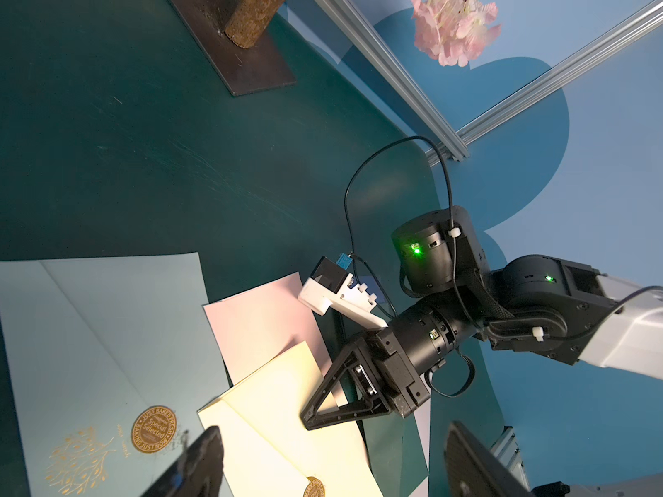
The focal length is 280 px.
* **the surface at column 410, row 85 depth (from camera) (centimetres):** 54.8
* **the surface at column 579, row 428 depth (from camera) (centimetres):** 53.9
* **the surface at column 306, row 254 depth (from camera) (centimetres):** 32.0
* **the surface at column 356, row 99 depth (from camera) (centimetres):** 54.8
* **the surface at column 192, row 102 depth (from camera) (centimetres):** 27.8
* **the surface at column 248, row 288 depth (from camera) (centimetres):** 25.3
